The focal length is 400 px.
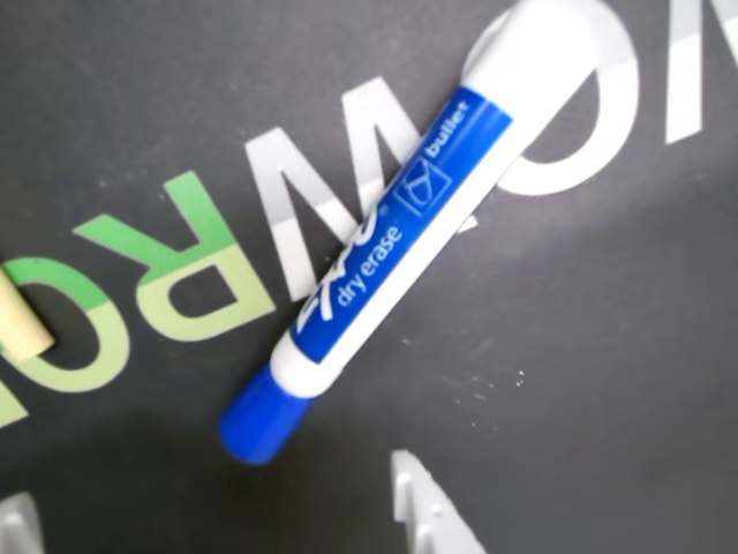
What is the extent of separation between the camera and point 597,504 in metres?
0.137

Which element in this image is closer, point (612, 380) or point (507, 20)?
point (507, 20)

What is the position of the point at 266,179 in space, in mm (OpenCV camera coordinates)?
(-23, -23, 91)

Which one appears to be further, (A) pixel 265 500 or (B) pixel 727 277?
(A) pixel 265 500

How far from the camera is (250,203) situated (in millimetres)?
93

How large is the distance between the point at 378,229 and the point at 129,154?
5.8 centimetres

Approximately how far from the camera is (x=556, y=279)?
0.102 m

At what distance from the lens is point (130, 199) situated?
9.2cm

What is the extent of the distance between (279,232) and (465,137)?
1.87 inches

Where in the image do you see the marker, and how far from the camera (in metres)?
[398, 231], 0.079 metres

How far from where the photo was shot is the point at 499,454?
12.6 centimetres

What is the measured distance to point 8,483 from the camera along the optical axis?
12.7 cm

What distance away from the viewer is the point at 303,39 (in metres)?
0.080

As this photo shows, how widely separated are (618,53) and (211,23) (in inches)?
3.24

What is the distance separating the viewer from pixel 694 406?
12.0 cm

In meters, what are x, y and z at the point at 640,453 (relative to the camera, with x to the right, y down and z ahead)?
(0.087, 0.054, 0.127)

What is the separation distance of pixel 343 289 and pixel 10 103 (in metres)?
0.081

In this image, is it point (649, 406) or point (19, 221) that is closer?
point (19, 221)
